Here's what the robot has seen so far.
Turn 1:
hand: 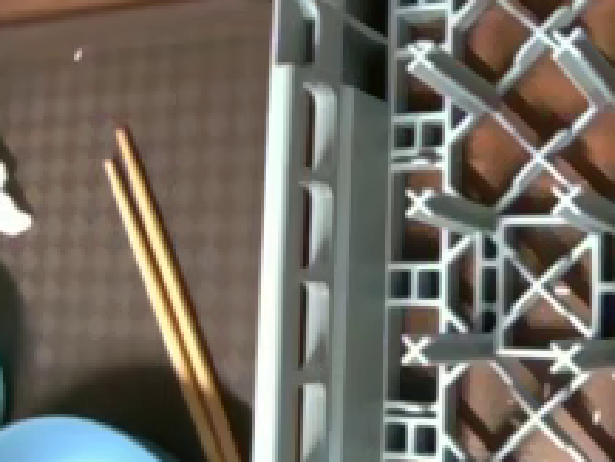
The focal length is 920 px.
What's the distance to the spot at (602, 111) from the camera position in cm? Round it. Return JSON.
{"value_cm": 38}

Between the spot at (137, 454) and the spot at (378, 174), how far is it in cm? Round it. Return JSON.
{"value_cm": 17}

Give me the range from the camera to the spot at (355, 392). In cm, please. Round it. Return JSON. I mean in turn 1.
{"value_cm": 39}

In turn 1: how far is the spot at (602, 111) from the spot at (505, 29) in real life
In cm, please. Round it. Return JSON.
{"value_cm": 6}

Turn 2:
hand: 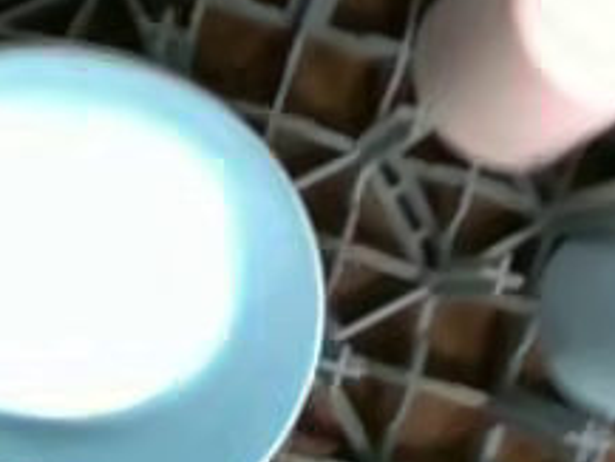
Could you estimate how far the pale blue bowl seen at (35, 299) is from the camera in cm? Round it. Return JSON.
{"value_cm": 23}

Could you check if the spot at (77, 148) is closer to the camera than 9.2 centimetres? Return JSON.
{"value": false}

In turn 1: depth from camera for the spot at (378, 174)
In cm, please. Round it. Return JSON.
{"value_cm": 41}

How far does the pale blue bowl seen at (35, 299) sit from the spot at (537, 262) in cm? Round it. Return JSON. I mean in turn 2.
{"value_cm": 19}

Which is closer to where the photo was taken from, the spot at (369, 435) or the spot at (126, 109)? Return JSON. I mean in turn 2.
{"value": "spot at (126, 109)"}

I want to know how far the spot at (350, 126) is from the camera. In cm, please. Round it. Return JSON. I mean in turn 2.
{"value_cm": 34}

